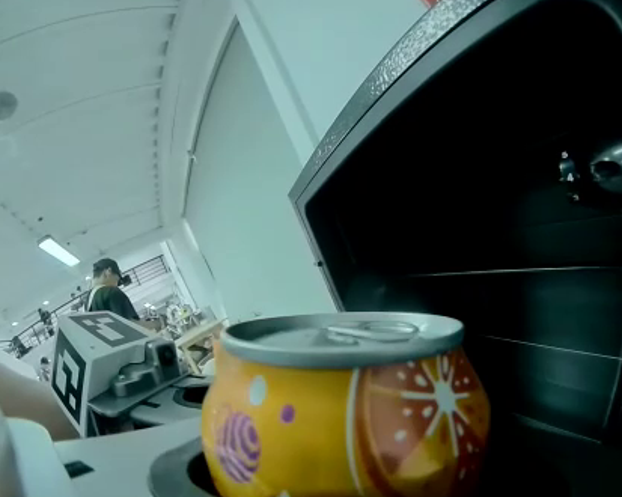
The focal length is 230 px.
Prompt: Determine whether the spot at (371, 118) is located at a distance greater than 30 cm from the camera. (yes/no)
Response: no

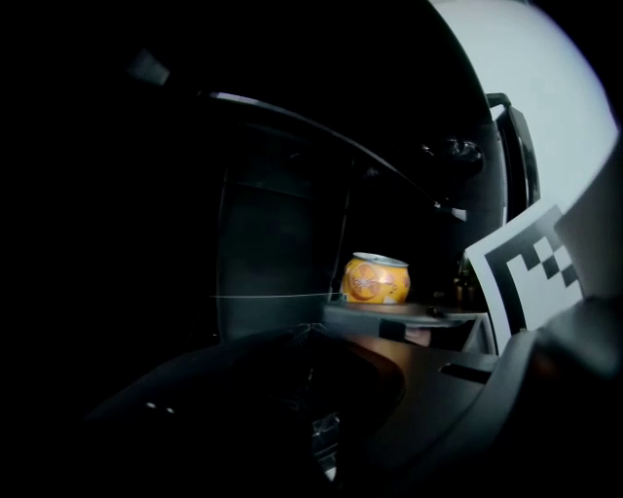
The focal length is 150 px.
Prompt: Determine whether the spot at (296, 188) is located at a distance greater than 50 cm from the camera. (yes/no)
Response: no

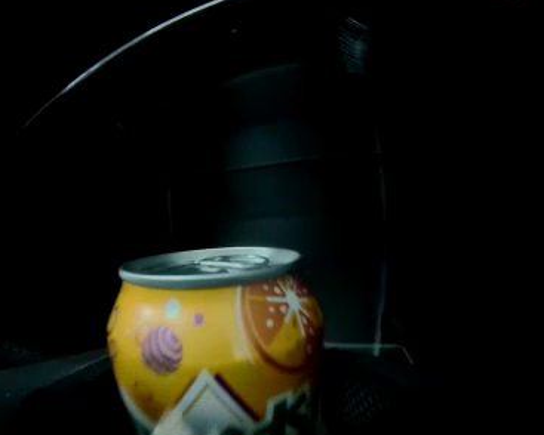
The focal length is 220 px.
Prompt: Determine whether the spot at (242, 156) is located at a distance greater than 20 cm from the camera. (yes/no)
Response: yes

